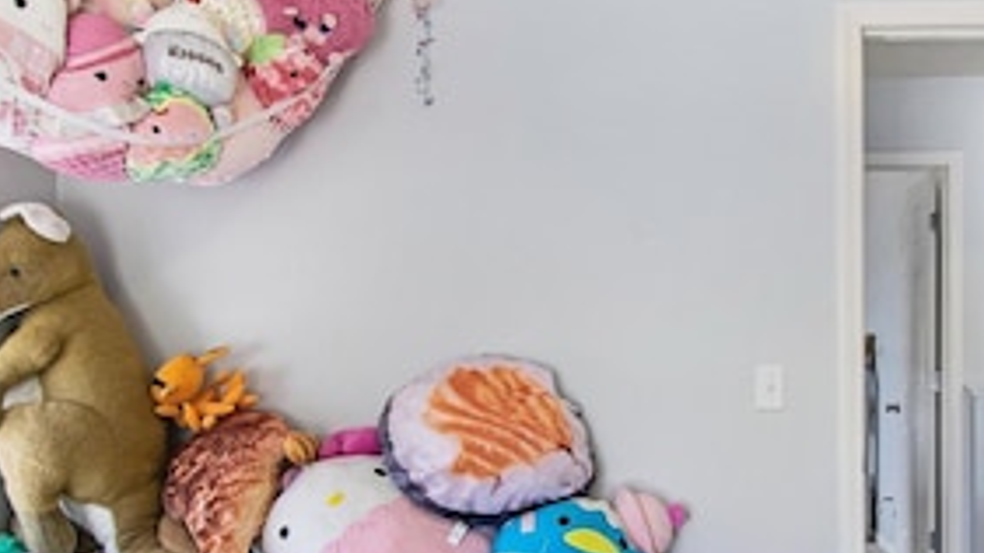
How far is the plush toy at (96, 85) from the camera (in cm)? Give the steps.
Edge pixels: (107, 15), (62, 173)
Physical span: about 34.0 cm
Apparent span = sqrt((107 - 62)^2 + (173 - 15)^2) = 164 px
Focal length: about 930 px
Depth = focal length * physical span / apparent span = 930 * 34.0 / 164 = 192.8 cm
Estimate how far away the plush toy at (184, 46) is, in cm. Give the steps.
Edge pixels: (202, 3), (202, 105)
Physical span: about 21.6 cm
Apparent span = 105 - 3 = 102 px
Depth = focal length * physical span / apparent span = 930 * 21.6 / 102 = 196.9 cm
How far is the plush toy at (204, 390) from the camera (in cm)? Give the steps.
Edge pixels: (159, 415), (244, 371)
Physical span: about 22.7 cm
Apparent span = sqrt((244 - 159)^2 + (415 - 371)^2) = 96 px
Depth = focal length * physical span / apparent span = 930 * 22.7 / 96 = 219.9 cm
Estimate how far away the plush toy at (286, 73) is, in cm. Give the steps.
Edge pixels: (250, 90), (318, 50)
Physical span: about 17.7 cm
Apparent span = sqrt((318 - 250)^2 + (90 - 50)^2) = 79 px
Depth = focal length * physical span / apparent span = 930 * 17.7 / 79 = 208.4 cm
